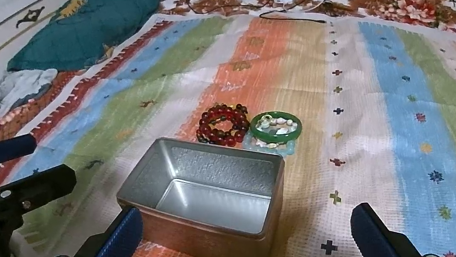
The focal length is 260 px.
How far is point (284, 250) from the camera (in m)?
0.23
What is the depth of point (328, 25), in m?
0.67
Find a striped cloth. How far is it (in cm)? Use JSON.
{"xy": [401, 131], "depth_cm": 34.0}
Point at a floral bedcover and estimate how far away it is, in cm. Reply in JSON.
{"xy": [401, 4], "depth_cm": 75.5}
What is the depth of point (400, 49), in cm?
55.7
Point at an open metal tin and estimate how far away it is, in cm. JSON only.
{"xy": [205, 200], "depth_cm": 29.0}
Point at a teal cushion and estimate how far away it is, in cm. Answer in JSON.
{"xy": [90, 29], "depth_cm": 65.2}
